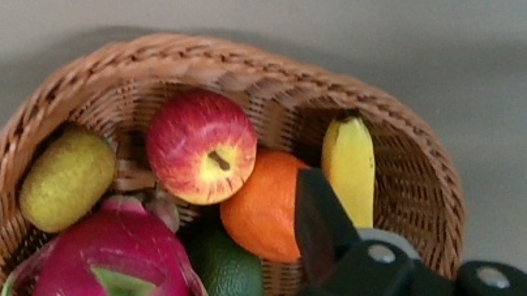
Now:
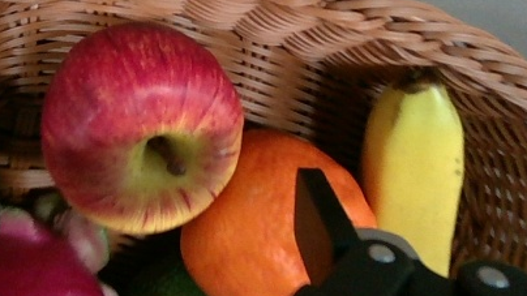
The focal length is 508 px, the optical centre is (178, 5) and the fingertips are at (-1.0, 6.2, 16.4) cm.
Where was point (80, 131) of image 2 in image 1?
[179, 147]
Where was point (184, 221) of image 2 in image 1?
[228, 195]
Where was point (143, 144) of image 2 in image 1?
[207, 154]
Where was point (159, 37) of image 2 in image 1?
[213, 97]
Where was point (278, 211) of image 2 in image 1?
[276, 189]
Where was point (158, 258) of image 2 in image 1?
[206, 228]
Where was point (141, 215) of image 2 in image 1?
[207, 192]
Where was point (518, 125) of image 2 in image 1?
[403, 139]
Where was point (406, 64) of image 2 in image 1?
[341, 107]
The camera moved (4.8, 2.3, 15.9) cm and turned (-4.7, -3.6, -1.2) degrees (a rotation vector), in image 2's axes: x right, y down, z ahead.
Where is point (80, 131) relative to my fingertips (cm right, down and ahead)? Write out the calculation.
Match in image 1: (179, 147)
Lens distortion: small
Corrected for the turn = (179, 147) rotated by (4.7, 3.6, 1.2) degrees = (208, 104)
Disparity in x = 208 - 80 = 128 px
Pixels from centre = 208 - 178 = 30 px
Depth = (focal length * move right - pixels from centre * move ahead) / disparity = (508 * 4.8 - 30 * 15.9) / 128 = (2438.4 - 477) / 128 = 1961.4 / 128 = 15.3 cm
Right of the camera = (x - centre x) * depth / focal length = (80 - 178) * 15.3 / 508 = -3.0 cm
Down from the camera = (y - centre y) * depth / focal length = (131 - 5) * 15.3 / 508 = 3.8 cm
From the fingertips = (right, down, depth) - fingertips = (-3.0, 3.8, 15.3) - (-1.0, 6.2, 16.4) = (-2.0, -2.4, -1.1) cm
Between the fingers? no
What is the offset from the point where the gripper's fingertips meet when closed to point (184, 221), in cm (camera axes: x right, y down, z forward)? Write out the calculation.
Match in image 1: (228, 195)
Lens distortion: small
Corrected for the turn = (228, 195) rotated by (4.7, 3.6, 1.2) degrees = (255, 151)
Disparity in x = 255 - 184 = 71 px
Pixels from centre = 255 - 178 = 77 px
Depth = (focal length * move right - pixels from centre * move ahead) / disparity = (508 * 4.8 - 77 * 15.9) / 71 = (2438.4 - 1224.3) / 71 = 1214.1 / 71 = 17.1 cm
Right of the camera = (x - centre x) * depth / focal length = (184 - 178) * 17.1 / 508 = 0.2 cm
Down from the camera = (y - centre y) * depth / focal length = (221 - 5) * 17.1 / 508 = 7.3 cm
From the fingertips = (right, down, depth) - fingertips = (0.2, 7.3, 17.1) - (-1.0, 6.2, 16.4) = (1.2, 1.1, 0.7) cm
Between the fingers? maybe
